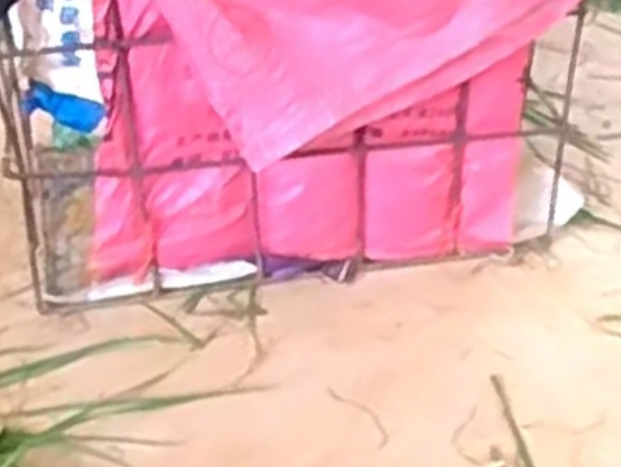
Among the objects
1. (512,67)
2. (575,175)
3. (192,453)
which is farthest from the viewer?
(575,175)

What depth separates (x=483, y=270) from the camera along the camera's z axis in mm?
1596

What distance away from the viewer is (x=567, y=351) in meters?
1.43

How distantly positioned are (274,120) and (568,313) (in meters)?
0.49

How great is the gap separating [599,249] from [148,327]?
68.9 cm

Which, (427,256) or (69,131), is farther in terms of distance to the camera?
(69,131)

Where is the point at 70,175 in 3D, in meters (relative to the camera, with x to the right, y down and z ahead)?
(-0.388, -0.094, 1.803)

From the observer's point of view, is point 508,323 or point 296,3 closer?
point 296,3

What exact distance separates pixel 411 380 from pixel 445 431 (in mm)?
94

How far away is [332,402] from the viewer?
1355 mm

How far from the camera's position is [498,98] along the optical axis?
4.906 ft

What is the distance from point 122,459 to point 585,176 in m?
0.96

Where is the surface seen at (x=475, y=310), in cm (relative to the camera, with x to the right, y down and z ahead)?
(22.8, 10.7, 150.7)

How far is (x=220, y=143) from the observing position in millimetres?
1464

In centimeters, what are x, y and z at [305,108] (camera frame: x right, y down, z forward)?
(-0.5, -15.4, 136.0)

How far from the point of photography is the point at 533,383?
54.25 inches

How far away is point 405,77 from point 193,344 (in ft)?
1.46

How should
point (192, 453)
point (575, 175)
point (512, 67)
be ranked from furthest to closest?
point (575, 175)
point (512, 67)
point (192, 453)

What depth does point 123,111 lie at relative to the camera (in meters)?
1.39

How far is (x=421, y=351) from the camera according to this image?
142.7 centimetres

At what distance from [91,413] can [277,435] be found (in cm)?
22.7

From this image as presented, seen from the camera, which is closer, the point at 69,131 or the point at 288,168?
the point at 288,168

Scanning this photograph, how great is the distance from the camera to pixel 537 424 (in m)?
1.32
